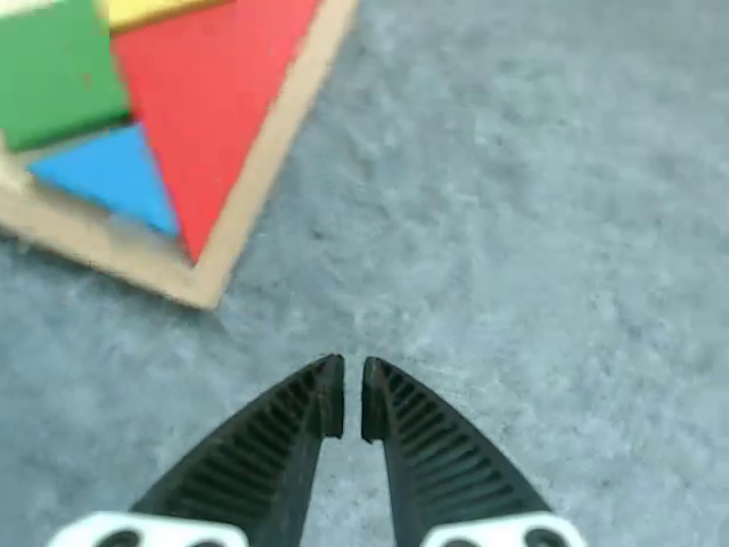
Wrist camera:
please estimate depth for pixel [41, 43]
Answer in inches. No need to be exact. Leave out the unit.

6

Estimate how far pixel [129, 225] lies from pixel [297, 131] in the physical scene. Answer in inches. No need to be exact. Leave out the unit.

2

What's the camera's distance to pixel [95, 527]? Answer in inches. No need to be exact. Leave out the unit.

3

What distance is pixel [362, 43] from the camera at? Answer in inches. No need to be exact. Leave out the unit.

7

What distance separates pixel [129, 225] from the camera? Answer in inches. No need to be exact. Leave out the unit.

6

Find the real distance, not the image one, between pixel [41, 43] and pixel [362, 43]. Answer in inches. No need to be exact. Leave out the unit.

4

